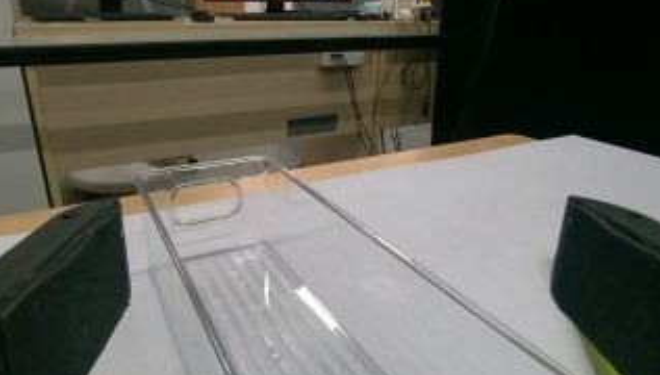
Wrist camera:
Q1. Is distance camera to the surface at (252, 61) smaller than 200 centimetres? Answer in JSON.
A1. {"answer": true}

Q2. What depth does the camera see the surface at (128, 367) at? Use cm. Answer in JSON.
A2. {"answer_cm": 23}

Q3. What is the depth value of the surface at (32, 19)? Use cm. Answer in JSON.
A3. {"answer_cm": 129}

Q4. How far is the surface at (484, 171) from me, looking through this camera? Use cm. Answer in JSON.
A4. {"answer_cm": 55}

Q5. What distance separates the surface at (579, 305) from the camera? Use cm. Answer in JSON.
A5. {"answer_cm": 9}

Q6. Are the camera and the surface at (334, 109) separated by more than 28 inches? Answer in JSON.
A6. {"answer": true}

